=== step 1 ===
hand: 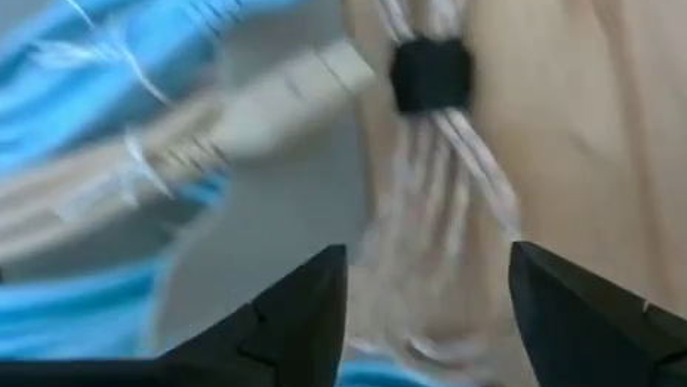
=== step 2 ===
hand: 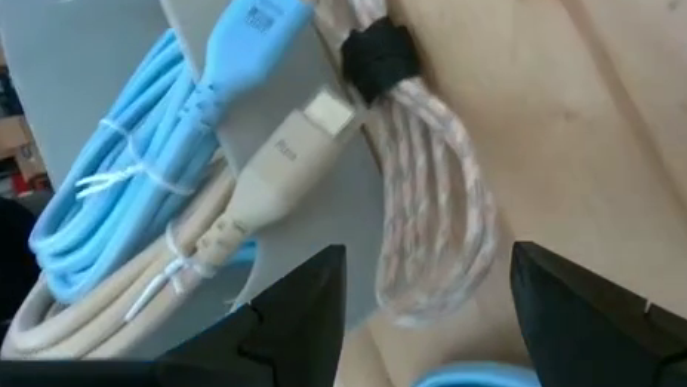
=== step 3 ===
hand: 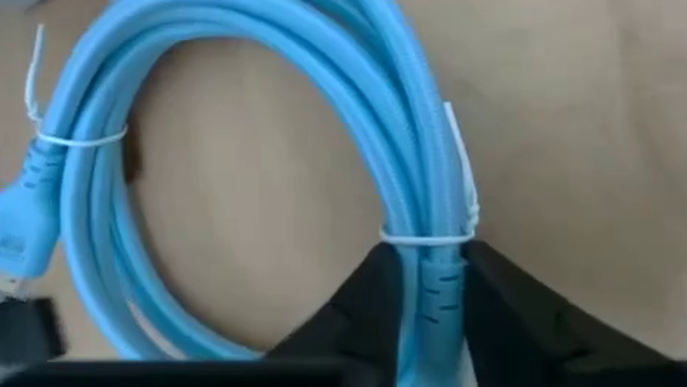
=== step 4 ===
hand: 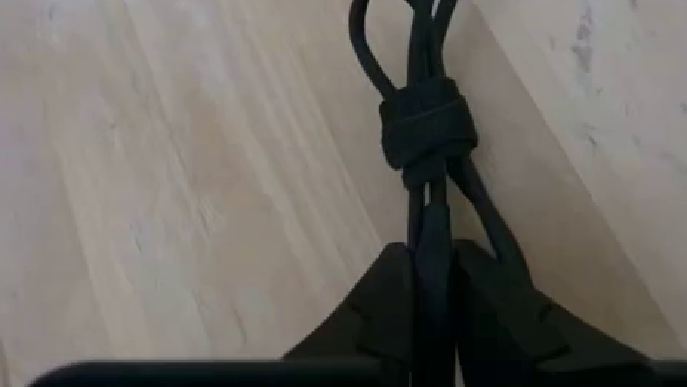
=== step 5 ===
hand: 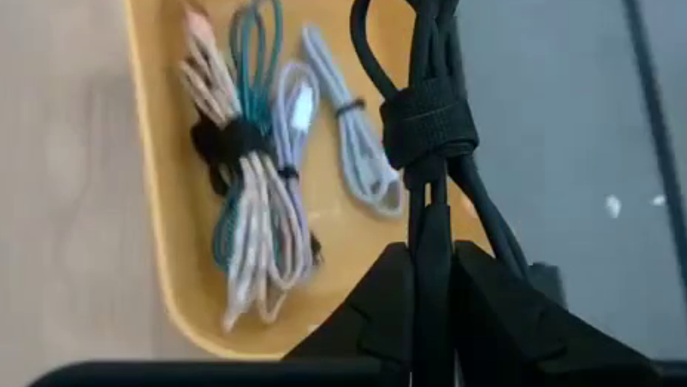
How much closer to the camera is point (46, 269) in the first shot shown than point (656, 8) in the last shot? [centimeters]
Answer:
136.4 centimeters
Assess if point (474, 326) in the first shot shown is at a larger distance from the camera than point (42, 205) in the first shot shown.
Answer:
yes
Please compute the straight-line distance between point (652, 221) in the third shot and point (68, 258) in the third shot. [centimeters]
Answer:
15.0 centimeters
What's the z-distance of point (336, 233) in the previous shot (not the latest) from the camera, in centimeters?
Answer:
10.0 centimeters
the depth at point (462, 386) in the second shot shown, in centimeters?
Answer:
15.0 centimeters
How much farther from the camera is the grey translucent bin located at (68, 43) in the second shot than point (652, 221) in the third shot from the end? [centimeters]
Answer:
16.5 centimeters
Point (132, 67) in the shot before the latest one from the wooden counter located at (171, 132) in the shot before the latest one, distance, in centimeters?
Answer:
2.0 centimeters
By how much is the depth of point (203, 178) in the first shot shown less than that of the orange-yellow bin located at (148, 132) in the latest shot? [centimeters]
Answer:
5.5 centimeters
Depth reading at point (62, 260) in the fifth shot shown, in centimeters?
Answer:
24.0 centimeters
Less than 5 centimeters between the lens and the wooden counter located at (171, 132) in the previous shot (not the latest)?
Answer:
no
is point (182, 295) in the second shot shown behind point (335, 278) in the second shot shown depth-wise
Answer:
yes
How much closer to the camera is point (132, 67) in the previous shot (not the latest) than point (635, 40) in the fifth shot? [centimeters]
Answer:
132.2 centimeters
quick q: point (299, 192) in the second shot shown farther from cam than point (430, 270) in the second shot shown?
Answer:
no
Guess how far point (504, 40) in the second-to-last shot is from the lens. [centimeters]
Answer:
8.9 centimeters
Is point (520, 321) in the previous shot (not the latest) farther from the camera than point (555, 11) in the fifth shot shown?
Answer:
no
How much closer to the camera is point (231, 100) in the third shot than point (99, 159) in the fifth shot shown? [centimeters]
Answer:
11.5 centimeters
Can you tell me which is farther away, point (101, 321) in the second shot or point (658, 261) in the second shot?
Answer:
point (101, 321) in the second shot
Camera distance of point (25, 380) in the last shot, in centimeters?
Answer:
22.9 centimeters
